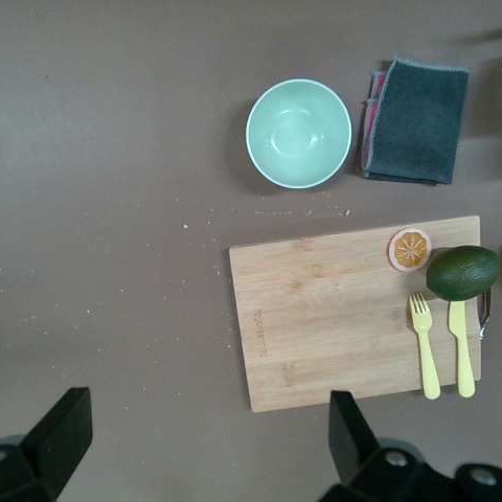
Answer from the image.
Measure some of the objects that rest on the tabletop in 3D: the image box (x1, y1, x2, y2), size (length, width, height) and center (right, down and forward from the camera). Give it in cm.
- dark teal cloth: [365, 58, 469, 184]; [14.0, 10.9, 2.1]; [20.2, -15.7, 50.3] cm
- mint green bowl: [246, 79, 351, 189]; [11.8, 11.6, 4.7]; [5.4, -13.7, 48.6] cm

